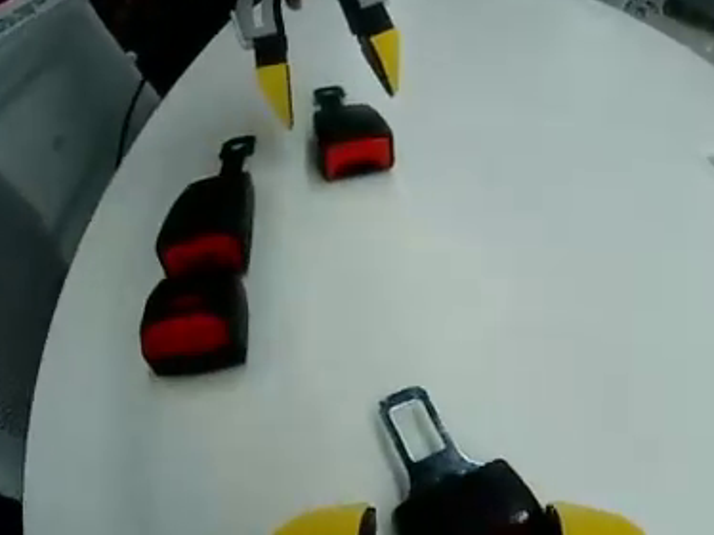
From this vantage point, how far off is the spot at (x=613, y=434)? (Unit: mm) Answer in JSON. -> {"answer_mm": 149}
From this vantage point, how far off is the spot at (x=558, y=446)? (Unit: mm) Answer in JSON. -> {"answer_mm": 149}
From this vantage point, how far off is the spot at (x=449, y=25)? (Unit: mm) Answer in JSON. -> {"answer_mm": 499}
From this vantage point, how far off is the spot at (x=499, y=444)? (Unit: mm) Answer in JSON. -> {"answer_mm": 153}
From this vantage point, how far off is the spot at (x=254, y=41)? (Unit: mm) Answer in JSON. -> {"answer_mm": 238}
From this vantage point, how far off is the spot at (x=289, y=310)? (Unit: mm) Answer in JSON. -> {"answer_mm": 210}
